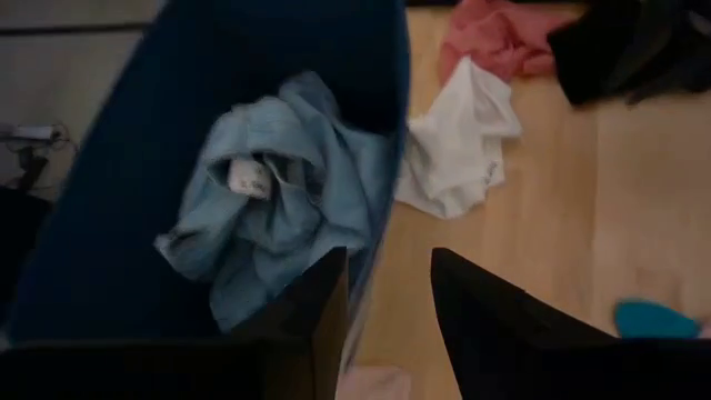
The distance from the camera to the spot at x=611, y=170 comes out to 46 centimetres.
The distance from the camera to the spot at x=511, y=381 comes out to 6 centimetres.
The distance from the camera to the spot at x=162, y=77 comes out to 40 centimetres.
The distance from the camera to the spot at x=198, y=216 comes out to 37 centimetres.
